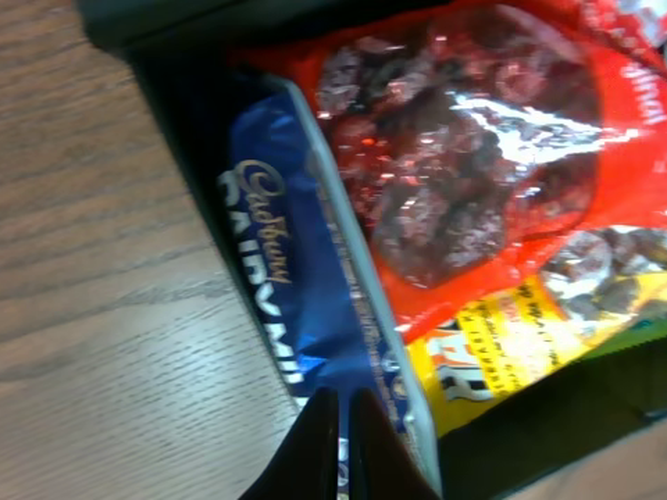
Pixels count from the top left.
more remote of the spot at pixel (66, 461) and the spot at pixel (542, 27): the spot at pixel (66, 461)
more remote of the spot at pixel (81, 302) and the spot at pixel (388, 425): the spot at pixel (81, 302)
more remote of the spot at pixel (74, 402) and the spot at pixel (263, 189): the spot at pixel (74, 402)
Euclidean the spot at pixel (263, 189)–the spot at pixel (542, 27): 9.2 cm
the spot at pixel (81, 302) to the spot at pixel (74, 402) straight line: 4.9 cm
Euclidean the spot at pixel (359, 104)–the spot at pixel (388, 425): 8.9 cm
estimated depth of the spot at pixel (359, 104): 12.8 cm
